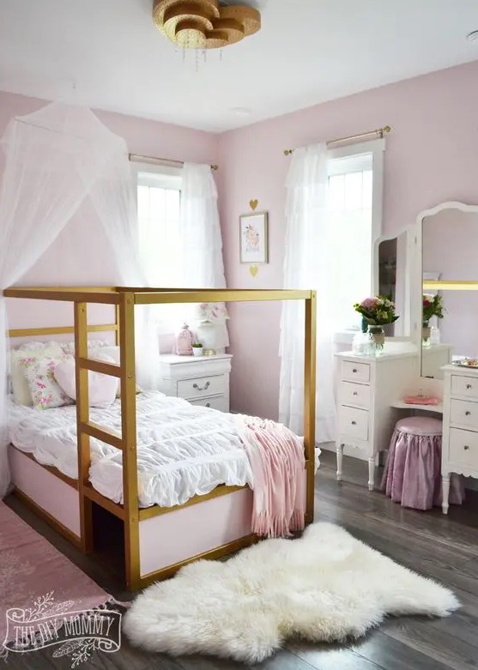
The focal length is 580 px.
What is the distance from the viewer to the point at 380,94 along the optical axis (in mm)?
4164

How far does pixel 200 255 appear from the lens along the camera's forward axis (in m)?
5.29

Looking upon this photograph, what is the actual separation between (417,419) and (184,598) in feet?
6.62

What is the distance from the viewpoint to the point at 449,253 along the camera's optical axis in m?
3.82

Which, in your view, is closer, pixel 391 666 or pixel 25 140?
pixel 391 666

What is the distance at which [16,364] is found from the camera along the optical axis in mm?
4000

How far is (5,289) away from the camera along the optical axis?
141 inches

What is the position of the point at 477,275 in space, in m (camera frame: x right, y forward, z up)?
(1.52, 3.65, 0.38)

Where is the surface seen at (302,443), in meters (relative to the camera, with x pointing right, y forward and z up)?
(0.36, 3.26, -0.62)

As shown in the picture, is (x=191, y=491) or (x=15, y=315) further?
(x=15, y=315)

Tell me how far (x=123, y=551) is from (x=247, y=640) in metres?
1.00

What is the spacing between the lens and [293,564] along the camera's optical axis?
271cm

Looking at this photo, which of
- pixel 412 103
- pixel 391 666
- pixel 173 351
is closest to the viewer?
pixel 391 666

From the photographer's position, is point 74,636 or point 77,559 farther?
point 77,559

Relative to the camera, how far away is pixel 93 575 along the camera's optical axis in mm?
2709

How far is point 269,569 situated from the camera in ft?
8.73

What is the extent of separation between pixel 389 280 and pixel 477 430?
1300 mm

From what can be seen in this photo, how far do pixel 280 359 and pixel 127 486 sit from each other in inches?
109

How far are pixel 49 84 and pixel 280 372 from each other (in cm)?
289

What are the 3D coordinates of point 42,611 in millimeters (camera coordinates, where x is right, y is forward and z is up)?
(-822, 2406, -1156)

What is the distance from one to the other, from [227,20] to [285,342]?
252 centimetres

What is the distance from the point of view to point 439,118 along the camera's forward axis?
3836mm

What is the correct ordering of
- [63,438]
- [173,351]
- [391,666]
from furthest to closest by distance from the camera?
1. [173,351]
2. [63,438]
3. [391,666]
